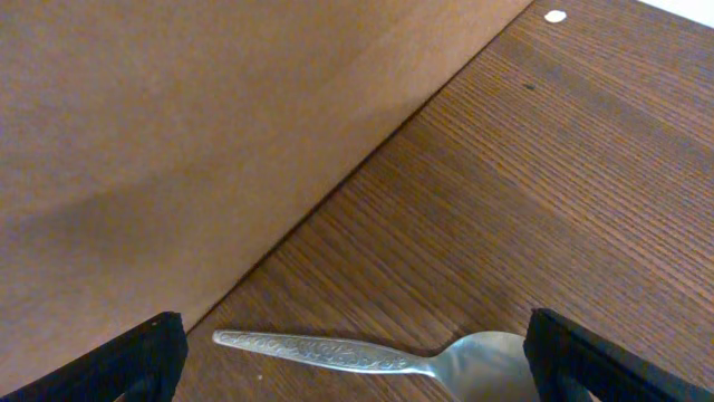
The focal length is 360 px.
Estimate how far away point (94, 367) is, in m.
0.07
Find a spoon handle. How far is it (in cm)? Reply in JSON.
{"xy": [346, 355], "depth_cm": 14.3}
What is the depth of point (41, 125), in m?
0.07
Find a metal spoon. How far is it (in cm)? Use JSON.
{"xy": [482, 370], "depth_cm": 13.6}
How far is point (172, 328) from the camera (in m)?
0.09
